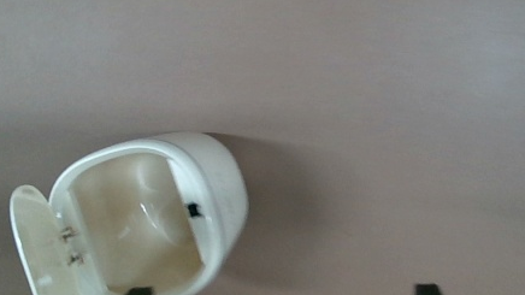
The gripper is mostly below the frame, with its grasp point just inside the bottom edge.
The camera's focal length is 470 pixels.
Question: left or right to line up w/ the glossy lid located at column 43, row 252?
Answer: Left.

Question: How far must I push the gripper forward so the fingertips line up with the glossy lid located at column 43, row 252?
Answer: 0.176 meters.

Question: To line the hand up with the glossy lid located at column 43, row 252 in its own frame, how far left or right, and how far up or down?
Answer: 0.193 meters to the left; 0.064 meters down.

